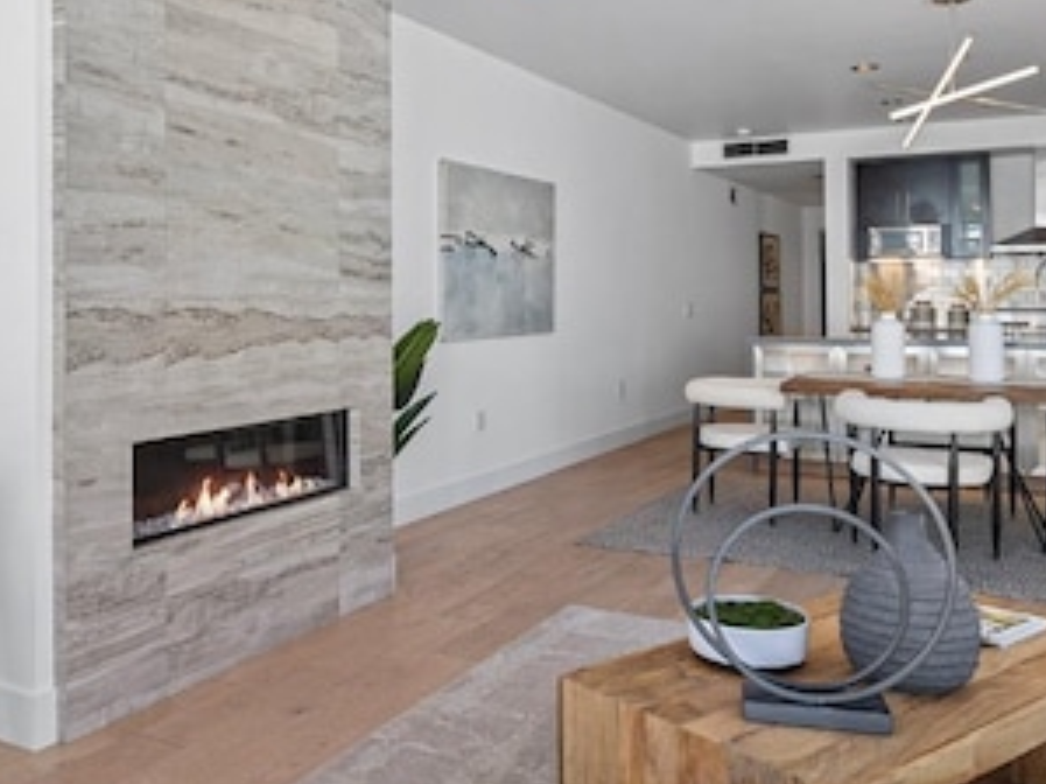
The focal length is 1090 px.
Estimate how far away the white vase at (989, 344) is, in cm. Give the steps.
Edge pixels: (986, 313), (987, 383)
Real size ≈ 31.5 cm
Apparent size = √((987 - 986)² + (383 - 313)²) = 70 px
Depth = focal length · real size / apparent size = 1090 · 31.5 / 70 = 490.5 cm
